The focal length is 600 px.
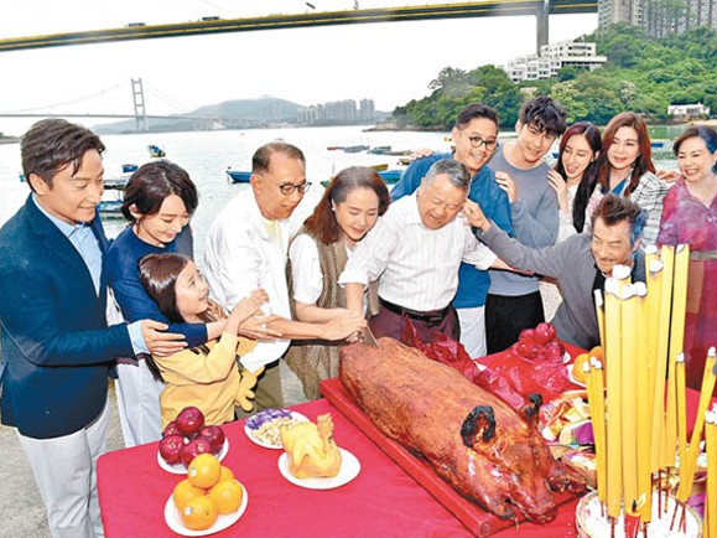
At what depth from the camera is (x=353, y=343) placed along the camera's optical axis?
1.79m

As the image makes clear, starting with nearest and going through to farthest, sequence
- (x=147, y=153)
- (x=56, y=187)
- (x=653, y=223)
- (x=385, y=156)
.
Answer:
(x=56, y=187), (x=653, y=223), (x=385, y=156), (x=147, y=153)

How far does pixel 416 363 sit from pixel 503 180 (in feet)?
4.75

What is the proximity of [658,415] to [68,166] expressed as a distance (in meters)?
1.53

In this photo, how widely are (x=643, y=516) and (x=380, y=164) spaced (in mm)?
4383

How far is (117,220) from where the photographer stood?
6.82 m

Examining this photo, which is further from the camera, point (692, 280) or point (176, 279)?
point (692, 280)

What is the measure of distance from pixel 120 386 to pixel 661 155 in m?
2.70

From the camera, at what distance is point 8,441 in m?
3.13

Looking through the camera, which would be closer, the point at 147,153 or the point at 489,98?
the point at 489,98

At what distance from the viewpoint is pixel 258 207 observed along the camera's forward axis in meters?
2.15

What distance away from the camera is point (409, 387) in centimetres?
145

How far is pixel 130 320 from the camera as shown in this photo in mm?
1921

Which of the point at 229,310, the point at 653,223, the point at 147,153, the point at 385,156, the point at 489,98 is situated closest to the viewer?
the point at 229,310

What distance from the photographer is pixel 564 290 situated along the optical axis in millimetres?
2459

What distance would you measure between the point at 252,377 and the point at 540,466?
120 centimetres

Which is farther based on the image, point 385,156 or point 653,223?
point 385,156

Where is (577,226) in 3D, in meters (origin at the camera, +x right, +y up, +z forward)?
(1.04, 0.20, 2.87)

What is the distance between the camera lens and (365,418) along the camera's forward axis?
158 centimetres

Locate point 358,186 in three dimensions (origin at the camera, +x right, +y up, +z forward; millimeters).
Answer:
(0, 299, 2187)

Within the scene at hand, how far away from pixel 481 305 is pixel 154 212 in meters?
1.52

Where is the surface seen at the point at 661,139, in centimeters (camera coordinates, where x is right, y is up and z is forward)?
(148, 63, 294)

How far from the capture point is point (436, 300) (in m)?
2.41
